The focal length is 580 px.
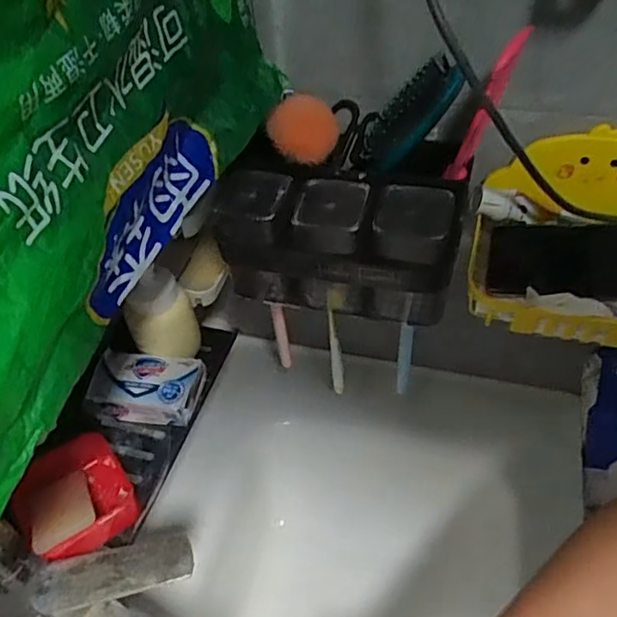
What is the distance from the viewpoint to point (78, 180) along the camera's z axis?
0.290 metres

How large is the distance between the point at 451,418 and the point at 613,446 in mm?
181

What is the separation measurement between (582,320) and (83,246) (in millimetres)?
402

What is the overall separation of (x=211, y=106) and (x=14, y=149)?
0.635 ft

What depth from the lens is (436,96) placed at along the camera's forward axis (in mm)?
470

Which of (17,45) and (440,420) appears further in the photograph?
(440,420)

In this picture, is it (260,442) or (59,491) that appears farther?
(260,442)

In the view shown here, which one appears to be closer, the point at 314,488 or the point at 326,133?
the point at 326,133

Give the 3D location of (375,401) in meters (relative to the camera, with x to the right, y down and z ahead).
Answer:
(0.087, 0.120, 0.754)

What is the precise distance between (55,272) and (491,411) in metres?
0.586

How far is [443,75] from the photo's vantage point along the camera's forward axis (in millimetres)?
482

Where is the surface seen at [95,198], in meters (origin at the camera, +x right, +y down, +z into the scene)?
(-0.111, -0.058, 0.305)

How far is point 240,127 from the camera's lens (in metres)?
0.448

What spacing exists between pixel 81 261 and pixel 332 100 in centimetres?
34.5

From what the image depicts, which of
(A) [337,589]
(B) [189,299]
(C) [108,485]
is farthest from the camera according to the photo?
(A) [337,589]

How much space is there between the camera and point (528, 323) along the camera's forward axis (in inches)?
20.73

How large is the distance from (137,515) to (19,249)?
0.298 m

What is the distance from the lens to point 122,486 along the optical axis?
1.662 feet

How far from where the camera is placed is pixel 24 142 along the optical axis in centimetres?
25.9

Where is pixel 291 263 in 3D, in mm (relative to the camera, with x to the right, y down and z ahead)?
(-15, -41, 527)

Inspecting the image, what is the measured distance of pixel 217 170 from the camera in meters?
0.429

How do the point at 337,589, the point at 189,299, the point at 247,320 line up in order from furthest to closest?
1. the point at 247,320
2. the point at 337,589
3. the point at 189,299

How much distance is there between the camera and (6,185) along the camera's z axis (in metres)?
0.251
